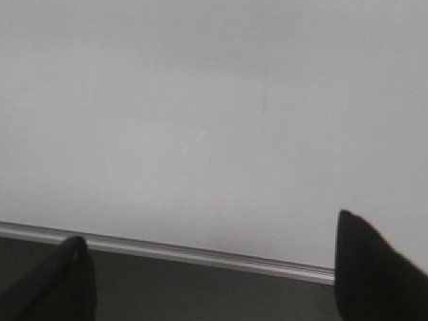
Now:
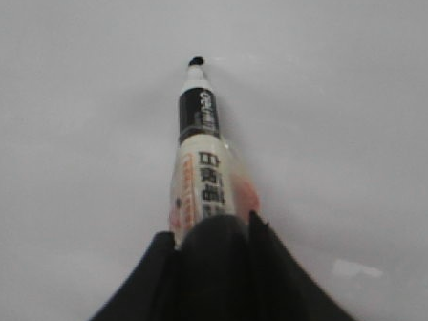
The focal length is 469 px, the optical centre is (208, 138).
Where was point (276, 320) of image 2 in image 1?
on the gripper
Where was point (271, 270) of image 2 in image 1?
on the gripper
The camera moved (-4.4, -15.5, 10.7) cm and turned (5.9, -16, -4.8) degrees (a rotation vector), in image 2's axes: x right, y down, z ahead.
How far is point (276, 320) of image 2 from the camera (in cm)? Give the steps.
Same point in image 1: it moves with the camera, so can't triangulate
Depth by eye ≈ 7.5 cm
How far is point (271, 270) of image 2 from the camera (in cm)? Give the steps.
Same point in image 1: it moves with the camera, so can't triangulate
Depth by eye ≈ 9.0 cm
